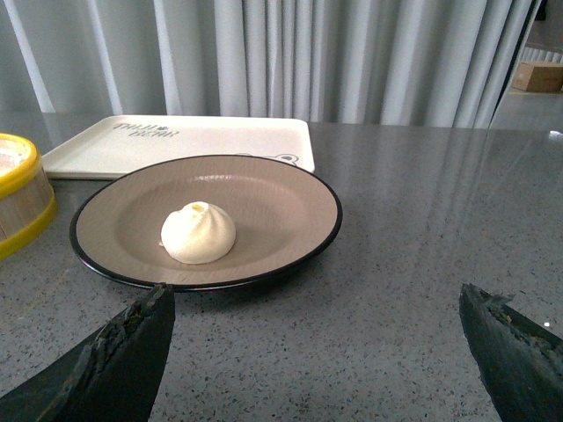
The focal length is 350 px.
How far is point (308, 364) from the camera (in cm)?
22.4
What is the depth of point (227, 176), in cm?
38.3
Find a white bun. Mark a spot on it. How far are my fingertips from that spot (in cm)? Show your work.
Where the fingertips would meet: at (309, 294), depth ~ 10.0 cm
White bun: at (198, 233), depth ~ 26.0 cm
Ahead = object depth - fingertip depth = 26.0 - 10.0 = 16.0 cm
Right of the fingertips ~ -7.0 cm
Down from the fingertips ~ -0.9 cm
Distance = sqrt(ahead**2 + right**2 + down**2) = sqrt(16.0**2 + (-7.0)**2 + (-0.9)**2) = 17.5 cm
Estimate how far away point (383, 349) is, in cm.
23.6
